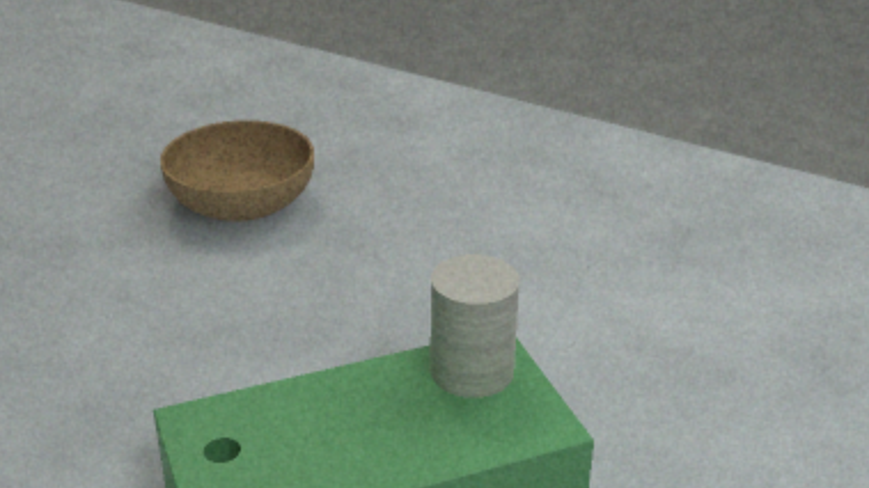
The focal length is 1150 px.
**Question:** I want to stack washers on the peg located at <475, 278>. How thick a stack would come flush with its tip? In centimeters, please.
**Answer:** 4cm

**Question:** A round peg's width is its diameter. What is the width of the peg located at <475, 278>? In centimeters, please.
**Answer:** 3cm

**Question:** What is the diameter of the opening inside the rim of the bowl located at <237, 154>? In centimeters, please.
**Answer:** 8cm

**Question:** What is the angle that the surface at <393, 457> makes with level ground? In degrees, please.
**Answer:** 0 degrees

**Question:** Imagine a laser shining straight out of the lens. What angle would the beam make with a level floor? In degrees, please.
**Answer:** 32 degrees

